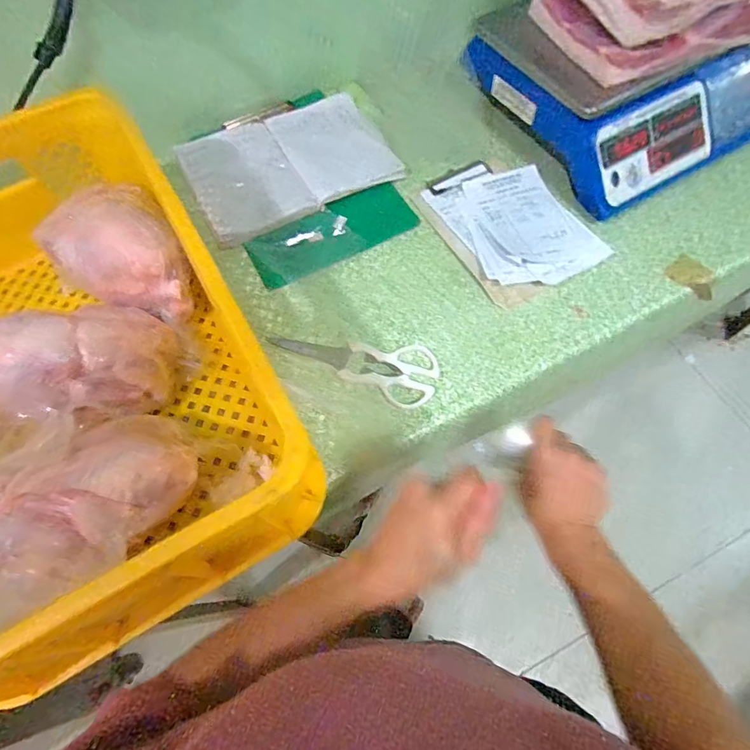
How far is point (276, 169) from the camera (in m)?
0.636
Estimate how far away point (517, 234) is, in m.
0.583
